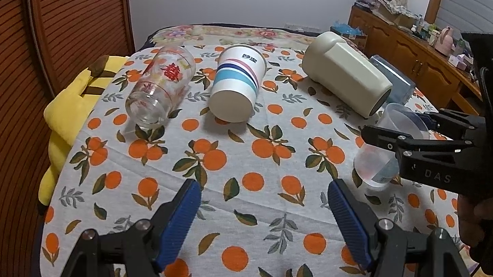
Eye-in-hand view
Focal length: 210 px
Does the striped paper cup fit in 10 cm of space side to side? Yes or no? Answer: Yes.
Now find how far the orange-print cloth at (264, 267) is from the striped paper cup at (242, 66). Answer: 20.7 cm.
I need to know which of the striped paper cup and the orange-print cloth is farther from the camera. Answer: The striped paper cup.
